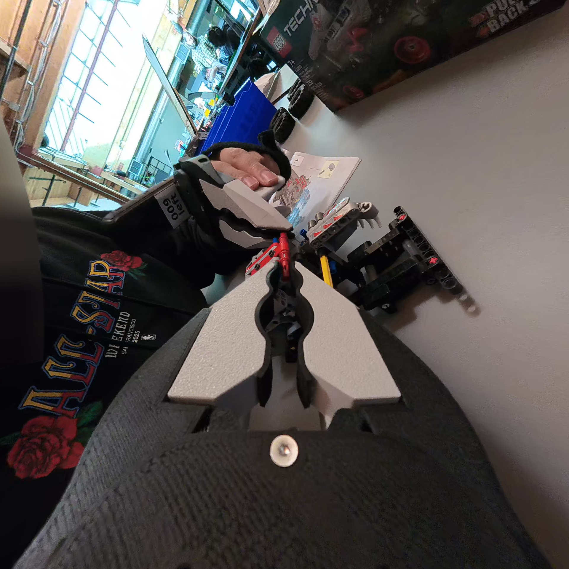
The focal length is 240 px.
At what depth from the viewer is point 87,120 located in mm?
4782

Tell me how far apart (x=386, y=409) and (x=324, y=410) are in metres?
0.020

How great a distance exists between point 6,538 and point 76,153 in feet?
22.516

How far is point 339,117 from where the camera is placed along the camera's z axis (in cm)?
36.0

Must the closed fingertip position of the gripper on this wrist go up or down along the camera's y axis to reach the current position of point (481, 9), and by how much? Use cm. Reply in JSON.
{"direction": "up", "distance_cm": 19.0}

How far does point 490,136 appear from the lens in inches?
6.56

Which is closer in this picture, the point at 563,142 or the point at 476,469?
the point at 476,469

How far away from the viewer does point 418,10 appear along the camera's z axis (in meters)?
0.198

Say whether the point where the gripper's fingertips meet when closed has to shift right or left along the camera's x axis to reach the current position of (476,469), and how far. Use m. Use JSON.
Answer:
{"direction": "right", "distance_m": 0.041}

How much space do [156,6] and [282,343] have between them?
7332 mm

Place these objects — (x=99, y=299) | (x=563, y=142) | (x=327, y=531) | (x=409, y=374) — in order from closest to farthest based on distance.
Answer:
1. (x=327, y=531)
2. (x=409, y=374)
3. (x=563, y=142)
4. (x=99, y=299)

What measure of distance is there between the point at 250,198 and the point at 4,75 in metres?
5.388

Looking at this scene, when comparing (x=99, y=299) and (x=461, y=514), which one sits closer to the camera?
(x=461, y=514)

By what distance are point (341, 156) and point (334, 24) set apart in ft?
0.402

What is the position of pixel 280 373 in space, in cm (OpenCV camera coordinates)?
(-0.4, 9.6, 25.6)

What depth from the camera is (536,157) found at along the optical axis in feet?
0.460

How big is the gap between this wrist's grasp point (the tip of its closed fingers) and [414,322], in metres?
0.098

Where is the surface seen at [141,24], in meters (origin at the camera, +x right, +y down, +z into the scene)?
(-2.778, -5.052, 4.638)

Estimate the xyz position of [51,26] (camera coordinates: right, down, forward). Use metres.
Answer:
(-3.534, -3.906, 3.615)

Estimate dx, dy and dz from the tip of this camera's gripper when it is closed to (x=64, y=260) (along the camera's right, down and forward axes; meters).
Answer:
(-0.265, -0.015, 0.135)

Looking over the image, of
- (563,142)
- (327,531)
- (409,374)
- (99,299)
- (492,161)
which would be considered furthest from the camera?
(99,299)

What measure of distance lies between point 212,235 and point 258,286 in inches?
7.03

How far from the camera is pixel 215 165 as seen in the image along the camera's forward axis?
23.2cm

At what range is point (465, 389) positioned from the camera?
129 millimetres

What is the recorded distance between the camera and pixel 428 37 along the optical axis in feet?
0.699

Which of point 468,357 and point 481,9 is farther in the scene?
point 481,9

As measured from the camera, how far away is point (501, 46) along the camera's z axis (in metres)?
0.184
